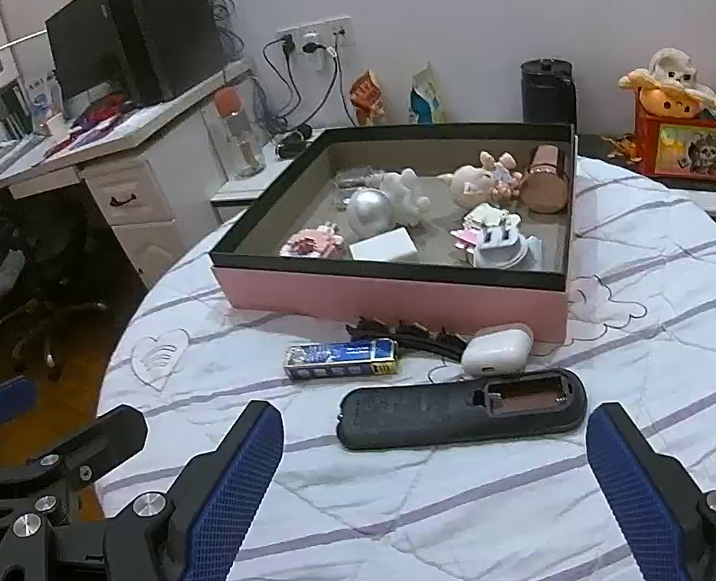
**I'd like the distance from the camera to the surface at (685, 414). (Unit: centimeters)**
22.3 cm

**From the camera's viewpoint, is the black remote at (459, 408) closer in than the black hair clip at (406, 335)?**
Yes

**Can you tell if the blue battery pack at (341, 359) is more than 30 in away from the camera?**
No

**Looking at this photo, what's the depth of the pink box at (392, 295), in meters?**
0.327 m

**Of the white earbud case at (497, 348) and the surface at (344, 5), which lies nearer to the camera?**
The white earbud case at (497, 348)

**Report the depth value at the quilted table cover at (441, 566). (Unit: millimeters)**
208 mm

